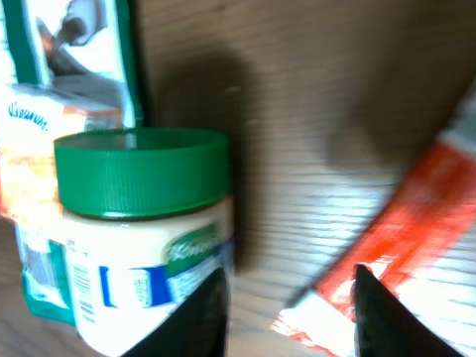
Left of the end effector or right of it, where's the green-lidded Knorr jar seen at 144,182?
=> Left
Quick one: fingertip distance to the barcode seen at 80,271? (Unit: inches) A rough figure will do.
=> About 3 in
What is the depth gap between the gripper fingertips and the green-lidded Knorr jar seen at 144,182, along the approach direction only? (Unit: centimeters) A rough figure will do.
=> About 2 cm
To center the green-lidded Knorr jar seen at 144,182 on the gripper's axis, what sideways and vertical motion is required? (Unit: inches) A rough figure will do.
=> Left by 2 in; up by 1 in
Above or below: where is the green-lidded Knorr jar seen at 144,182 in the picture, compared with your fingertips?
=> Above
